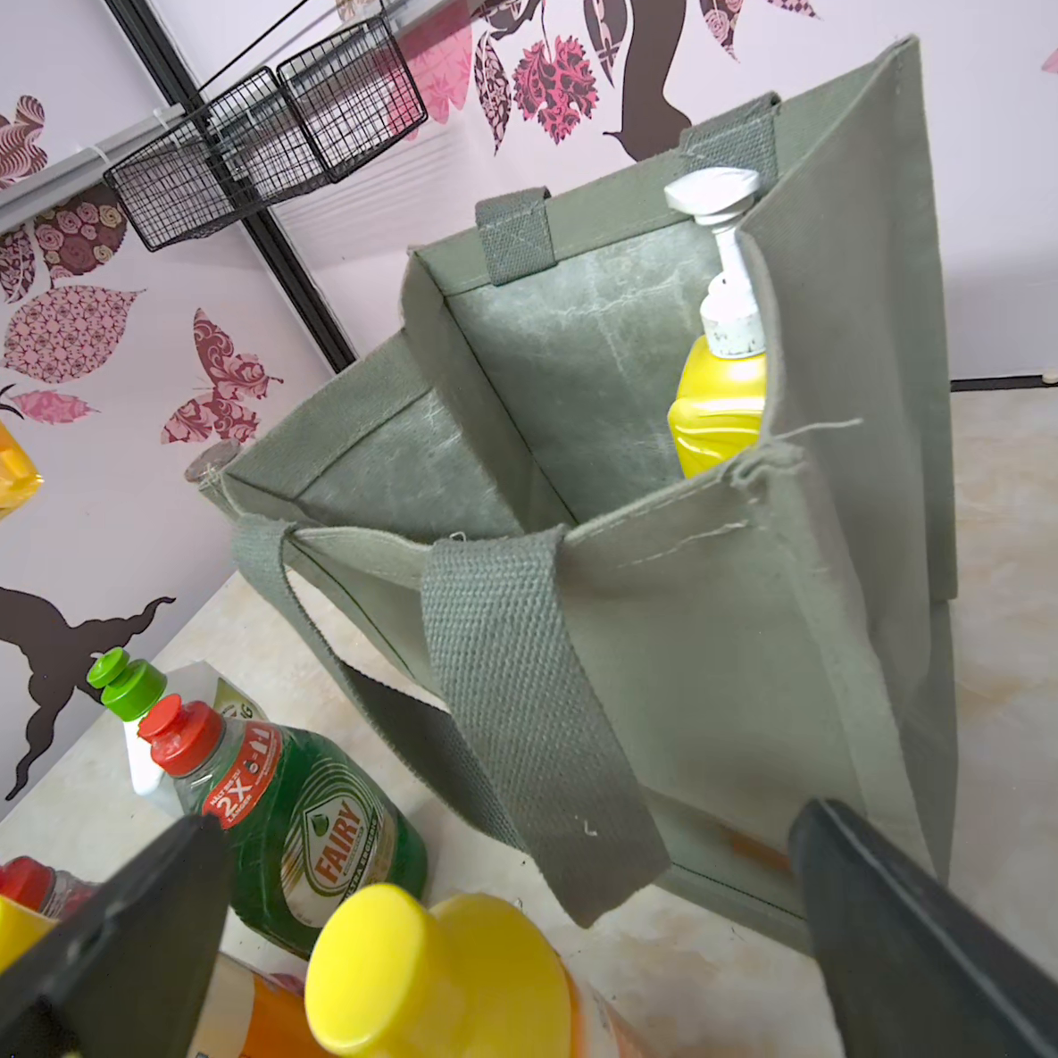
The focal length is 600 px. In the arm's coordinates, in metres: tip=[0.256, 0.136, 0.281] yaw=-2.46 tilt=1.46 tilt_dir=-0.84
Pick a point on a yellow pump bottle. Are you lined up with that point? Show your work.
Yellow pump bottle: at (715, 416)
Spot straight below the gripper: below the picture
Offset right in the picture ≈ 0.070 m
Offset up in the picture ≈ 0.180 m
Picture right, in the arm's axes = (cos(yaw), sin(yaw)) = (cos(-2.46), sin(-2.46)) = (-0.777, -0.630)
Picture up, in the arm's axes = (-sin(yaw), cos(yaw)) = (0.630, -0.777)
Move = offset right · picture right + offset up · picture up = 0.070 · (-0.777, -0.630) + 0.180 · (0.630, -0.777) = (0.059, -0.184) m
Target = tip + move = (0.256, 0.136) + (0.059, -0.184) = (0.315, -0.048) m
Length of the move = √(0.059² + (-0.184)²) = 0.193 m
Lined up (within 0.02 m)? 0.193 ≥ 0.02, so no
